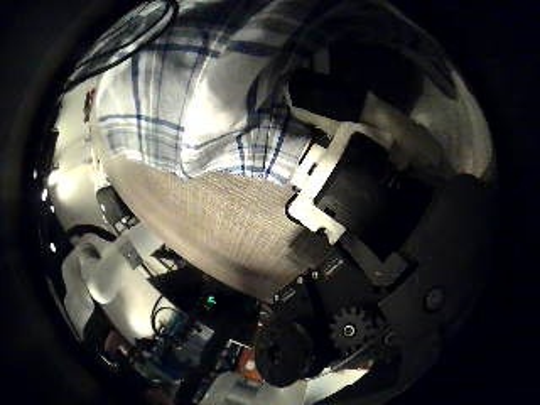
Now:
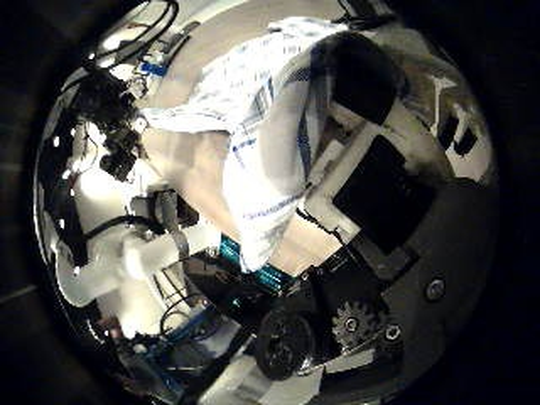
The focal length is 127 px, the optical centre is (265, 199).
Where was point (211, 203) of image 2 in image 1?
[133, 199]
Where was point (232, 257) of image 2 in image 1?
hidden
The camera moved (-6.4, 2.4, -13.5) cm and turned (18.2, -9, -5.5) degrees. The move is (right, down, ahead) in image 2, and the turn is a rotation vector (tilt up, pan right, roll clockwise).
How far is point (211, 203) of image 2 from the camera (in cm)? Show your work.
Same point in image 1: (133, 199)
Lens distortion: too large to triangulate
Estimated depth: about 32.3 cm
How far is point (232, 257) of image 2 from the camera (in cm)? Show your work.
Same point in image 1: hidden, so can't triangulate
Estimated depth: about 44.1 cm
